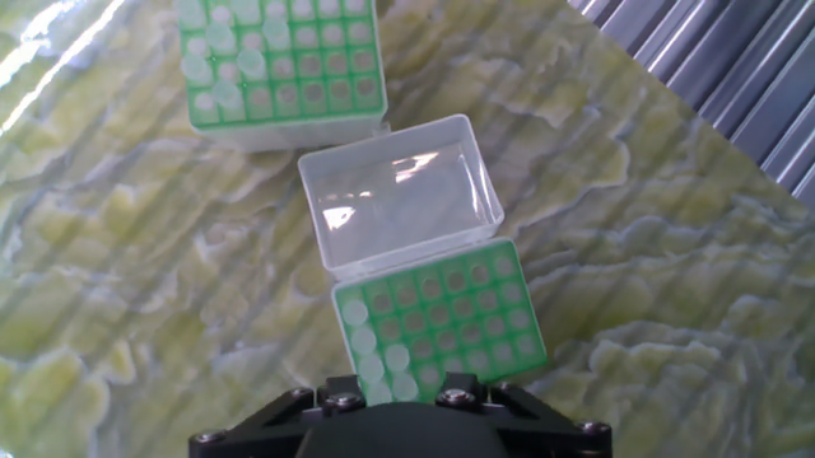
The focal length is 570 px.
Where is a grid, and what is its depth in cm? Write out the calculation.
Position in the image: (437, 318)
Opposite edges: (350, 354), (530, 302)
Apparent span = sqrt((530 - 350)^2 + (354 - 302)^2) = 187 px
Physical span: about 12.1 cm
Distance = focal length * physical span / apparent span = 570 * 12.1 / 187 = 36.9 cm
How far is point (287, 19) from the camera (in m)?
0.360
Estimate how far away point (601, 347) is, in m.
0.515
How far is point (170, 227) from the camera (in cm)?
48.7
